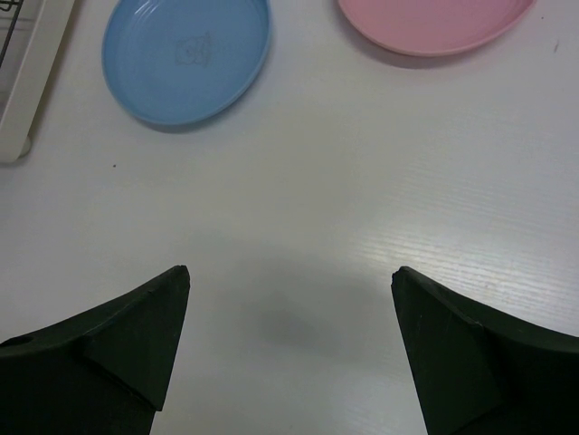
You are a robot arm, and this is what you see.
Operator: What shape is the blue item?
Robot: Round, like a disc
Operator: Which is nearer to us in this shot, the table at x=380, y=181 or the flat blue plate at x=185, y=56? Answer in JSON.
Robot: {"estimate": "table"}
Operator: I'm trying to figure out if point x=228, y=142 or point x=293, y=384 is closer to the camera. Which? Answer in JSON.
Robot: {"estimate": "point x=293, y=384"}
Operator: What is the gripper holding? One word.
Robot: Nothing
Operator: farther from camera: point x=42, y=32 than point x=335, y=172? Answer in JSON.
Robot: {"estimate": true}
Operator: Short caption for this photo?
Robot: Open gripper above a pale tabletop
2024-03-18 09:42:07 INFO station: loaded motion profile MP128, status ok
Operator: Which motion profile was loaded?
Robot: The motion profile loaded was MP128.
